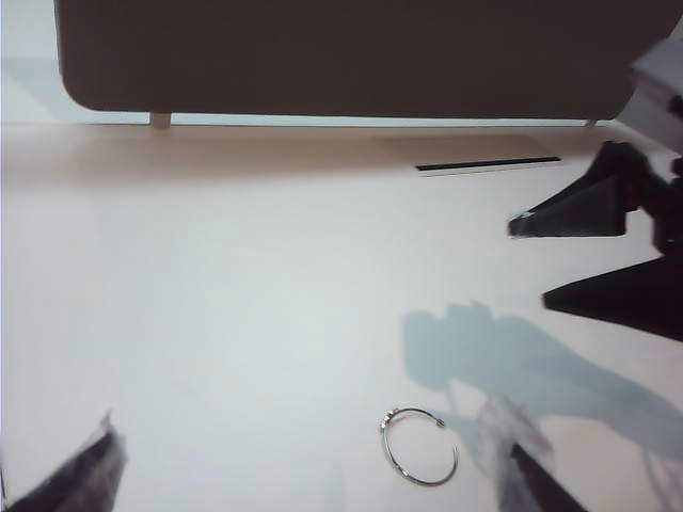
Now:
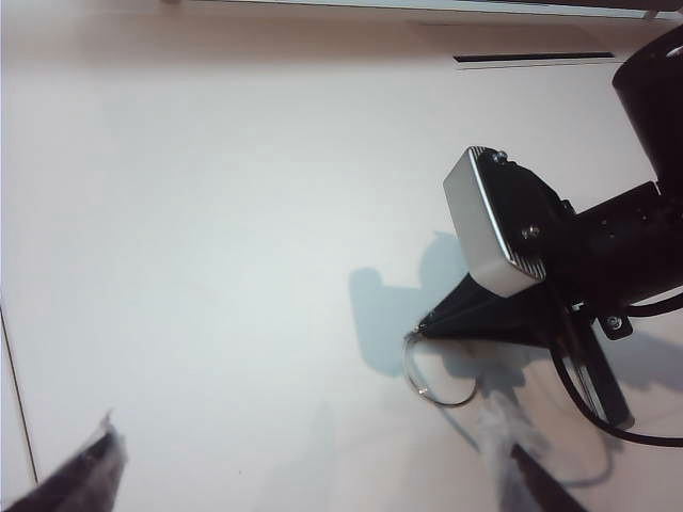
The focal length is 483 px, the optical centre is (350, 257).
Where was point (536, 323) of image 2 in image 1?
moved
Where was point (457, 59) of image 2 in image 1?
[418, 168]
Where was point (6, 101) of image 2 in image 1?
[7, 217]
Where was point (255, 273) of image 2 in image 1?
[237, 365]
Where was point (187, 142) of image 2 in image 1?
[174, 247]
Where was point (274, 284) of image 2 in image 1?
[255, 374]
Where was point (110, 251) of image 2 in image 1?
[98, 349]
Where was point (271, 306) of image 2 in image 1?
[252, 396]
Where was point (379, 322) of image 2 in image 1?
[357, 407]
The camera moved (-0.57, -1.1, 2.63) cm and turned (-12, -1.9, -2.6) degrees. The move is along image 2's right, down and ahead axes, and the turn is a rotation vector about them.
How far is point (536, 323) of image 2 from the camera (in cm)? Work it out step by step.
In image 1: it moved, so can't triangulate
Depth by eye: about 26.8 cm
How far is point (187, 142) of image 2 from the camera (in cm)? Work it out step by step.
In image 1: (174, 247)
Lens distortion: small
With the camera's turn undone = (174, 247) rotated by (12, 1.9, 2.6) degrees = (190, 137)
Parallax in y = 137 - 142 = -5 px, too small to triangulate
Depth by eye: about 37.9 cm
